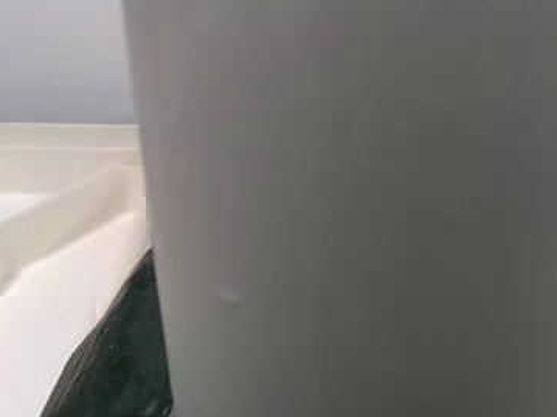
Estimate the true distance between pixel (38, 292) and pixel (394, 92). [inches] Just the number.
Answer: 10.2
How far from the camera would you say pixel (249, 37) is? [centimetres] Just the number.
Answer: 4.9
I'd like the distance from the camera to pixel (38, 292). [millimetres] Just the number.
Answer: 276
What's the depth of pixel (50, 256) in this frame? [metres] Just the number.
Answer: 0.303
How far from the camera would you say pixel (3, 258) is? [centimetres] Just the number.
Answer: 29.6
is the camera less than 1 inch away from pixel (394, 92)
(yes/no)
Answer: no
